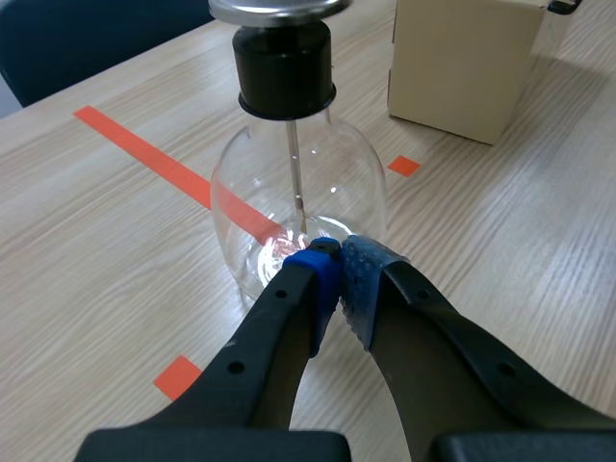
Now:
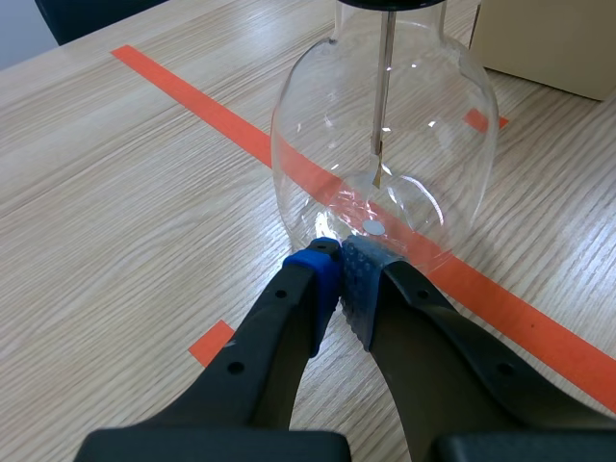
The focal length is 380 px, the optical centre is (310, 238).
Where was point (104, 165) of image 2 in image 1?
[71, 222]
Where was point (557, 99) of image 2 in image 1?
[459, 145]
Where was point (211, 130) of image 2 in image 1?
[168, 185]
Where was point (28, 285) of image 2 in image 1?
[5, 338]
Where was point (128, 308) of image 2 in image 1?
[99, 351]
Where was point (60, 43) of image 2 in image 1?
[23, 106]
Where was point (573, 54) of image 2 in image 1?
[465, 109]
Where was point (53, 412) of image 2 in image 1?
[34, 449]
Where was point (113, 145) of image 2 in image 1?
[78, 203]
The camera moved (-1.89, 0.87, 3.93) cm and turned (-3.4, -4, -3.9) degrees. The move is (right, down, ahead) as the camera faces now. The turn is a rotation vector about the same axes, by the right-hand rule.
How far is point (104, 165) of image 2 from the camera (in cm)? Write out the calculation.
Match in image 1: (71, 222)
Lens distortion: small
Without the rotation = (71, 222) rotated by (3.4, 4, 3.9) degrees = (108, 186)
Disparity in y = 186 - 165 = 21 px
Pixels from centre = 186 - 238 = -52 px
Depth = (focal length · move down - pixels from centre · move ahead) / disparity = (380 · 0.87 - (-52) · 3.93) / 21 = (330.6 - (-204.36)) / 21 = 534.96 / 21 = 25.5 cm
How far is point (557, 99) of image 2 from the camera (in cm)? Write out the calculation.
Match in image 1: (459, 145)
Lens distortion: small
Without the rotation = (459, 145) rotated by (3.4, 4, 3.9) degrees = (500, 129)
Disparity in x = 500 - 557 = -57 px
Pixels from centre = 500 - 310 = 190 px
Depth = (focal length · move right - pixels from centre · move ahead) / disparity = (380 · (-1.89) - 190 · 3.93) / (-57) = (-718.2 - 746.7) / (-57) = -1464.9 / (-57) = 25.7 cm
